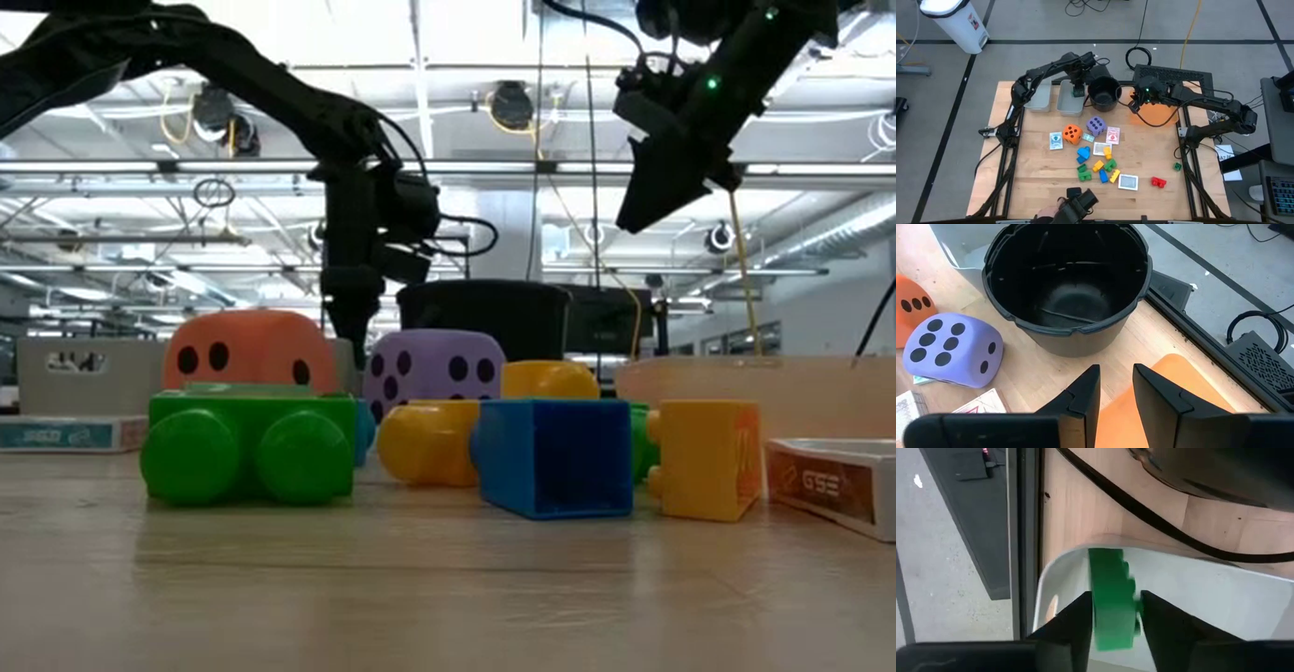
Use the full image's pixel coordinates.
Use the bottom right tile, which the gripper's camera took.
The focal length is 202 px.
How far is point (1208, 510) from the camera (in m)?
0.15
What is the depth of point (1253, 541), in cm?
15.7
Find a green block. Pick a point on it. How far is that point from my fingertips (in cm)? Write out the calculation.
Where the fingertips would meet: pixel (1115, 597), depth ≈ 11.0 cm
Green block: pixel (1112, 600), depth ≈ 8.6 cm
Ahead = object depth - fingertip depth = 8.6 - 11.0 = -2.4 cm
Right of the fingertips ≈ -0.3 cm
Down from the fingertips ≈ -0.3 cm
Straight-line distance = √(ahead² + right² + down²) = √((-2.4)² + (-0.3)² + (-0.3)²) = 2.4 cm
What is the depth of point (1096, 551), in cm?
12.0
